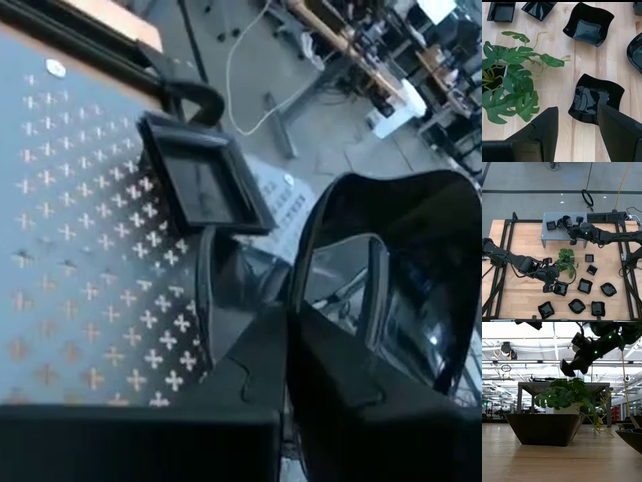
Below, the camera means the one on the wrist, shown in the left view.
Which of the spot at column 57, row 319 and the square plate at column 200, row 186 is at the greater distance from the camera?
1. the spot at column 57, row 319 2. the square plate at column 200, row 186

2

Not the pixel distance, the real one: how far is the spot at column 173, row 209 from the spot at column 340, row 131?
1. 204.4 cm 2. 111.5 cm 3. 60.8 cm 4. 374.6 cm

4

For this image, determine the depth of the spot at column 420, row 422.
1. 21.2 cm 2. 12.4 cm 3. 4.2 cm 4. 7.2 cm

3

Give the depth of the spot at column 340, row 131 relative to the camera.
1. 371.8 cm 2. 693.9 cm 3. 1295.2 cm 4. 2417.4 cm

1

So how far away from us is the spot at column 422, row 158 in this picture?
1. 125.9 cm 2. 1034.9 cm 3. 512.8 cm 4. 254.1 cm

3

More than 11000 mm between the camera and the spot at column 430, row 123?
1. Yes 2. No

2

